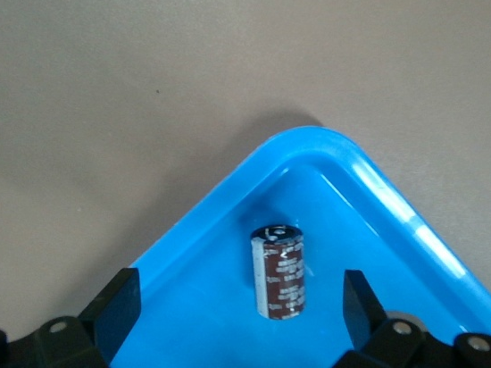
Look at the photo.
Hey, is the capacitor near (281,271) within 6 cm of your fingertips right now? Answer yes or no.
Yes
